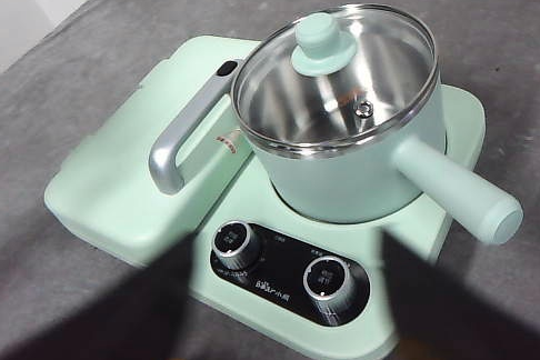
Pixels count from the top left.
Q1. Roughly how long would you say the lid is?
A1. About 15.6 centimetres.

